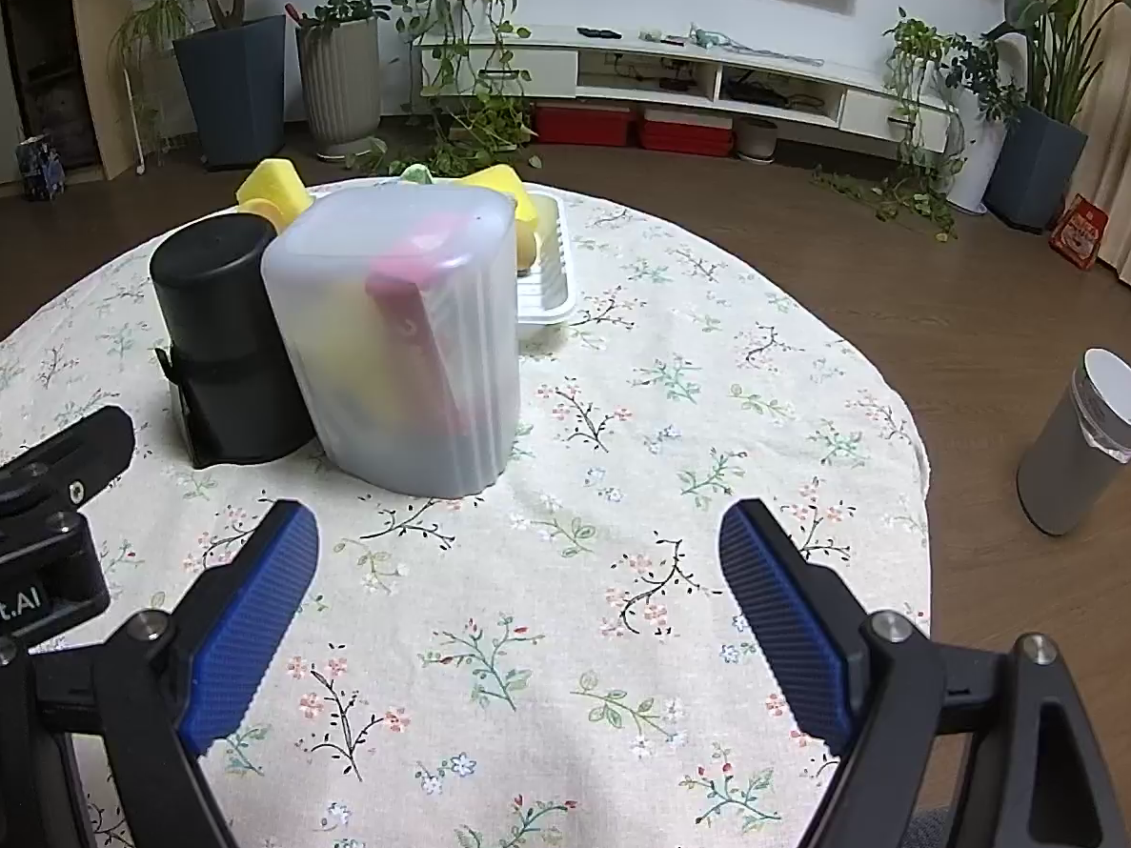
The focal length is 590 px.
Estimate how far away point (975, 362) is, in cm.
111.4
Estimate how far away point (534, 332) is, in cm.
38.8
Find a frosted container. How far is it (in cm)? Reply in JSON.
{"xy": [411, 336], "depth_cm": 22.7}
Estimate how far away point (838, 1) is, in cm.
172.1
